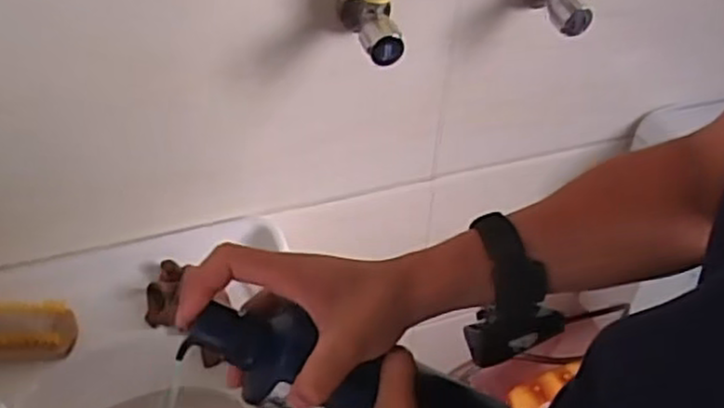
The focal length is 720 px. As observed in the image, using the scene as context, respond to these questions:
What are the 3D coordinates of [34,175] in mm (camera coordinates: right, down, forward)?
(-310, -26, 713)

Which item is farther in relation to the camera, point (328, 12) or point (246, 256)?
point (328, 12)

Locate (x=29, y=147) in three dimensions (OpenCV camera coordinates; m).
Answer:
(-0.305, -0.051, 0.692)

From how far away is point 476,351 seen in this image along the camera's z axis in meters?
0.519

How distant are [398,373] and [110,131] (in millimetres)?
404

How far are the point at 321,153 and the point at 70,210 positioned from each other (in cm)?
26.2

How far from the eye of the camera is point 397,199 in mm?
890

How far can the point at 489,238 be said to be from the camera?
0.486 m

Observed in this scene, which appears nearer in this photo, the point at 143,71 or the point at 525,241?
the point at 525,241

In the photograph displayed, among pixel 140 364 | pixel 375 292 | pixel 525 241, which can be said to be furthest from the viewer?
pixel 140 364

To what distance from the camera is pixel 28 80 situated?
64.8 cm

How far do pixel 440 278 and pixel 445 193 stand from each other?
0.460 metres

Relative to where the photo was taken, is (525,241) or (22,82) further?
(22,82)

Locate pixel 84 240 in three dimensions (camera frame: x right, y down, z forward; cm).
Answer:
(-28.9, 3.9, 77.4)

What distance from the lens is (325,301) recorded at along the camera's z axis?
1.478ft

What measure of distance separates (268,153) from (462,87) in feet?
0.737

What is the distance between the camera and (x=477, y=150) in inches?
35.06

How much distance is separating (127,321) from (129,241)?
8.5 centimetres

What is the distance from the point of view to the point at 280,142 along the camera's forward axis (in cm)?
77.5

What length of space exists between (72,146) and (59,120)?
32 millimetres

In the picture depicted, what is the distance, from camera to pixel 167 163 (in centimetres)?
75.1

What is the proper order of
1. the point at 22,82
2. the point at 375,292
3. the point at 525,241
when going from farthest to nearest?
the point at 22,82, the point at 525,241, the point at 375,292

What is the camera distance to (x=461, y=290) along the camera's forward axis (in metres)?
0.474
